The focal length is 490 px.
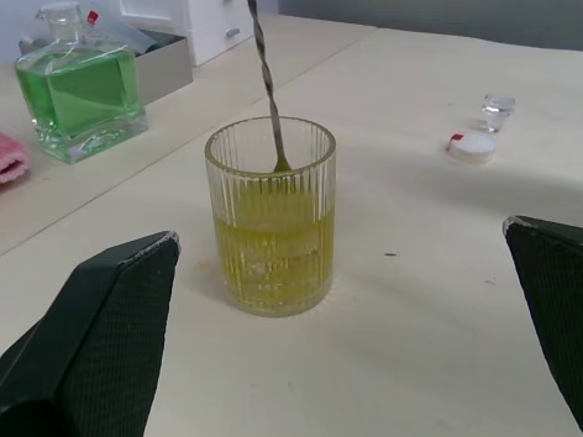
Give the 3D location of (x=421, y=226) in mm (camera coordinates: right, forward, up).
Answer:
(91, 340, -5)

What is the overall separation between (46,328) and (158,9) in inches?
24.47

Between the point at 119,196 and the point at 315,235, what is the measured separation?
19.7 cm

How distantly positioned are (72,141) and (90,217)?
0.102 m

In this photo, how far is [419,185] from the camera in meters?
0.381

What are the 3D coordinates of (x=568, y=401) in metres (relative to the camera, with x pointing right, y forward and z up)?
(0.046, 0.080, -0.030)

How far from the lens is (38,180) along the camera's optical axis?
1.345 feet

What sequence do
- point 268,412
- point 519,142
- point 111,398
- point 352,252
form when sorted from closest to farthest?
point 111,398
point 268,412
point 352,252
point 519,142

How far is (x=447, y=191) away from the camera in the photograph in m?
0.373

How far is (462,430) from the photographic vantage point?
217mm

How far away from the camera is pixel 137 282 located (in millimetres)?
80

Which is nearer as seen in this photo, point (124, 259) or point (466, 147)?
point (124, 259)

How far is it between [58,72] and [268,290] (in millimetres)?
278

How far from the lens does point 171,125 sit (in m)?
0.490

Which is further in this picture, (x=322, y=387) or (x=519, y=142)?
(x=519, y=142)

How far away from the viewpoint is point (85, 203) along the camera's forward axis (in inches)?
14.97

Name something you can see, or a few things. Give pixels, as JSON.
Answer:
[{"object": "glass", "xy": [271, 212]}]

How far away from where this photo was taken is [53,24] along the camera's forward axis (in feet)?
1.340
